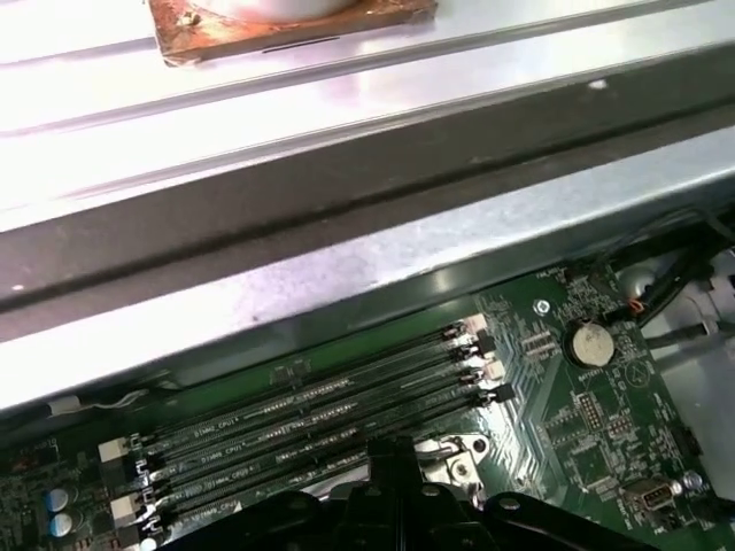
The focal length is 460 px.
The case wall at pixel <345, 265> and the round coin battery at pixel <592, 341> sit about 0.19 meters from each other.
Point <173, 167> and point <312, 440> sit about 0.15 meters from each other.
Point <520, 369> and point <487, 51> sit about 0.18 meters from each other.
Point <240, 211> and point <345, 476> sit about 0.16 meters from each other.
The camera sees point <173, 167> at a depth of 0.23 meters.
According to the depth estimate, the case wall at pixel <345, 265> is 0.05 meters from the camera.
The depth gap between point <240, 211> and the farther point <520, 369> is 0.15 meters.
